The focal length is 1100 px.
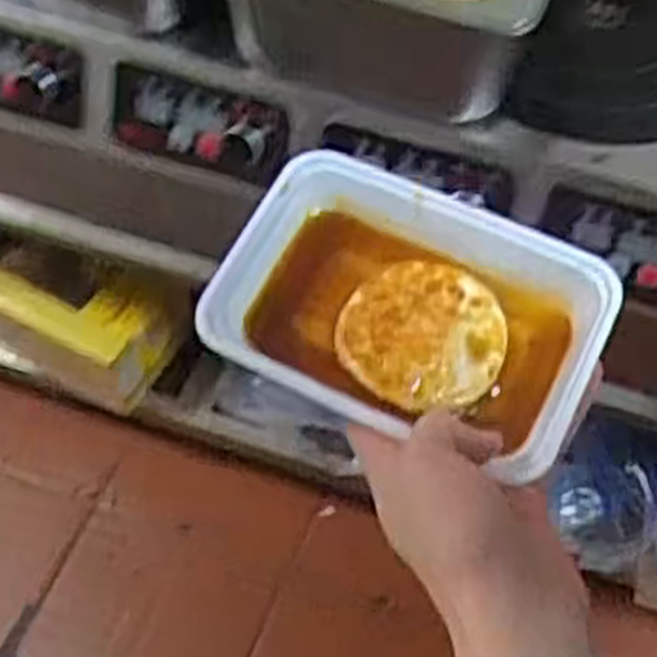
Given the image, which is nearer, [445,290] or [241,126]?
[445,290]

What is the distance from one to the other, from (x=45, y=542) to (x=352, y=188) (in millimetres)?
1208

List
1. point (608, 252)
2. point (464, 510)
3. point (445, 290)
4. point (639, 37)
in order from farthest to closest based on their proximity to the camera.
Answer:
point (639, 37), point (608, 252), point (445, 290), point (464, 510)

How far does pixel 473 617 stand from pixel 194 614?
122.8 centimetres

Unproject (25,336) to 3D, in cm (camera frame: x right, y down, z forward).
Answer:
(-40.9, 1.1, 153.6)

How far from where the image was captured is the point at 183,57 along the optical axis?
2.956 ft

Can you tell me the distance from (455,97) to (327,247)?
34.5cm

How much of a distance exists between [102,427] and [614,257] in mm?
1047

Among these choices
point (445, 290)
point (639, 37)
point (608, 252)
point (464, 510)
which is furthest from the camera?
point (639, 37)

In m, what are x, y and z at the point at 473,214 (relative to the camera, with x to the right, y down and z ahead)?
(0.068, -0.054, 0.512)

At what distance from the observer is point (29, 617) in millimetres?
1548

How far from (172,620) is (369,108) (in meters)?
0.94

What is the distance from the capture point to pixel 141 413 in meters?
1.55

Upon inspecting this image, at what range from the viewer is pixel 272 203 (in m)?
0.53

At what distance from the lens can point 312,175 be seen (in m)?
0.53

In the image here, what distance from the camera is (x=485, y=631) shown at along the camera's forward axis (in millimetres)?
385

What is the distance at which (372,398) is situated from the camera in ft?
1.60

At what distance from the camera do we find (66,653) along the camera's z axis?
1.53 meters

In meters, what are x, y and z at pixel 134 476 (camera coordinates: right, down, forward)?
(-0.287, 0.221, 1.677)

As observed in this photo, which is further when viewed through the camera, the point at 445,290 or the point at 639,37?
the point at 639,37

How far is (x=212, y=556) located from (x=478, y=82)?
98.5 cm

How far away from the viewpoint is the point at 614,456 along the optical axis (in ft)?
4.04
